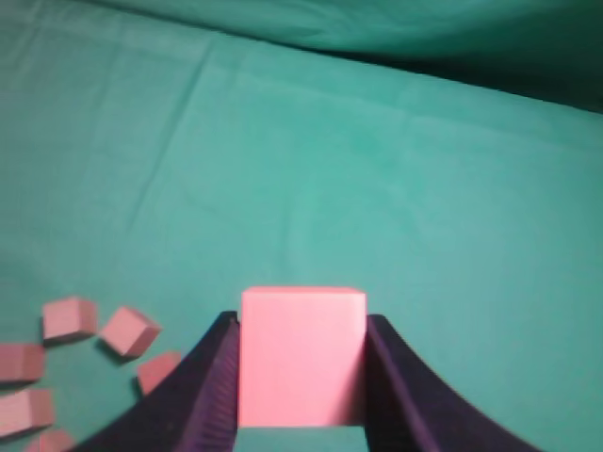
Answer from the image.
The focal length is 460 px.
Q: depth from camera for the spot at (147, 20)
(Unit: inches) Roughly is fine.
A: 22 inches
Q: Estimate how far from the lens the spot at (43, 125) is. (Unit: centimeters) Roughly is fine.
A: 51 centimeters
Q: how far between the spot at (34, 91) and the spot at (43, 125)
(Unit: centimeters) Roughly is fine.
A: 5 centimeters
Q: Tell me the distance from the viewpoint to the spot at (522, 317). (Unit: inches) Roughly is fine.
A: 15 inches
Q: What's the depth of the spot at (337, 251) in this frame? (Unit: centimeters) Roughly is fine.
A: 42 centimeters
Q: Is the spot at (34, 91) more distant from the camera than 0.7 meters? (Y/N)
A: N
